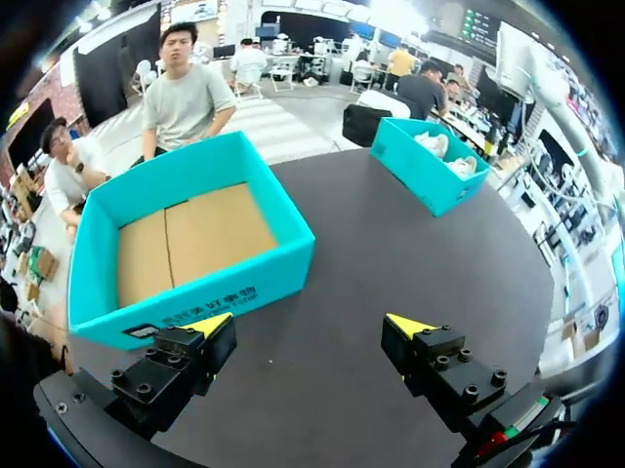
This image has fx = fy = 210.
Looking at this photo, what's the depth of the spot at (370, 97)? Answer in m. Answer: 1.303 meters, roughly.
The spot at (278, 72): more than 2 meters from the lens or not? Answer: Yes.
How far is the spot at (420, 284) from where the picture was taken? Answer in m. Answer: 0.370 meters.
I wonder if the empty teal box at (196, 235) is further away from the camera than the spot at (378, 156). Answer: No.
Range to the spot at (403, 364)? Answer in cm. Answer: Maybe 7.4 centimeters.
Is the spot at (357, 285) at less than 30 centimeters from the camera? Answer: No.
